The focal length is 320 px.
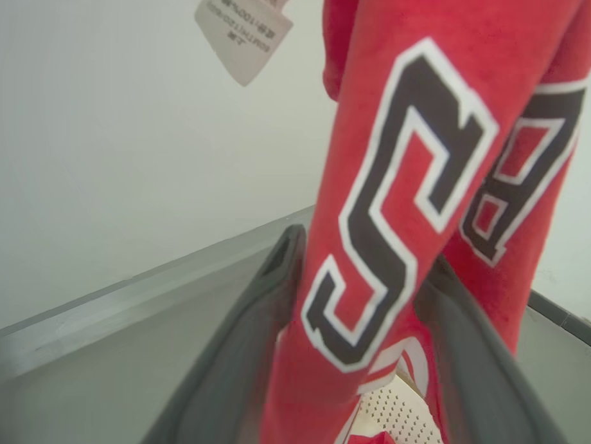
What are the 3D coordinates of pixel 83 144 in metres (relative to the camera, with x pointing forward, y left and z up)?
(0.568, 0.340, 0.124)

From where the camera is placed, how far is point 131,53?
1.785 feet

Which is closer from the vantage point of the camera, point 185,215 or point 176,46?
point 176,46

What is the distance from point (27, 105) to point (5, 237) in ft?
0.716

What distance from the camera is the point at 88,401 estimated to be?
555 mm

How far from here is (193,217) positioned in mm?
713

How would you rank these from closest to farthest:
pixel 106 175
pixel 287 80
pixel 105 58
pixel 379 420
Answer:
pixel 379 420, pixel 105 58, pixel 106 175, pixel 287 80

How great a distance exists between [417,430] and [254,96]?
2.134 feet

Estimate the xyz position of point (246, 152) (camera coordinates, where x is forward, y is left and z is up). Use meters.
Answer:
(0.711, 0.100, 0.146)

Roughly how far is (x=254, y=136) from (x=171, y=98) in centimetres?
16.9

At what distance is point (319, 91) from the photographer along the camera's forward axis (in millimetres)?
741

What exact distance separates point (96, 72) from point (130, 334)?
472 millimetres

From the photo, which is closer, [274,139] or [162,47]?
[162,47]

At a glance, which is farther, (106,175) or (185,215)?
(185,215)

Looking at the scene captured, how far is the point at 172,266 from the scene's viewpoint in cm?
73.2

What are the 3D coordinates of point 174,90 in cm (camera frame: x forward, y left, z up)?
(59.3, 20.4, 22.3)

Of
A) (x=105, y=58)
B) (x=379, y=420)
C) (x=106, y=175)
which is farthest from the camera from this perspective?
(x=106, y=175)

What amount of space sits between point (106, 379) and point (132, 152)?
40.6 centimetres

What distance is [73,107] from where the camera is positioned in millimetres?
541

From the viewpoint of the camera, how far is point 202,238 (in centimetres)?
74.0

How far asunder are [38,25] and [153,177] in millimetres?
259

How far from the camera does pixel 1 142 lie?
51.6cm

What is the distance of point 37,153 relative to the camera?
544 mm
